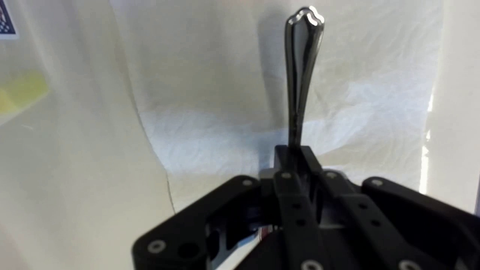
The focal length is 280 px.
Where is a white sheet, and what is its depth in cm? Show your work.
Position in the image: (204, 45)
Edges: (137, 105), (427, 105)
Apparent size = 427 − 137 = 290 px
True size ≈ 18.1 cm
Depth = focal length × true size ÷ apparent size = 280 × 18.1 ÷ 290 = 17.5 cm
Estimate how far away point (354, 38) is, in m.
0.155
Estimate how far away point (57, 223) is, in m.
0.222
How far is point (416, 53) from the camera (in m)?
0.157
